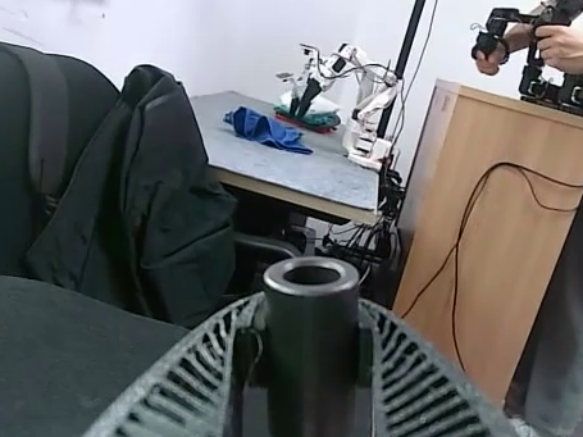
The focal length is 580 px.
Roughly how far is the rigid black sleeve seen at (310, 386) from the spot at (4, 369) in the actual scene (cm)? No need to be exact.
31 centimeters

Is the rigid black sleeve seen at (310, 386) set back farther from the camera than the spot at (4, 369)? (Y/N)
N

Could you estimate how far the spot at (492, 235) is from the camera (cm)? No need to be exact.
106 centimeters

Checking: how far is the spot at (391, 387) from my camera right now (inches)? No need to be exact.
4 inches

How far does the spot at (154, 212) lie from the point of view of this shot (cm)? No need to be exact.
76 centimeters

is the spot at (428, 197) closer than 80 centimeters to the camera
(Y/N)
N

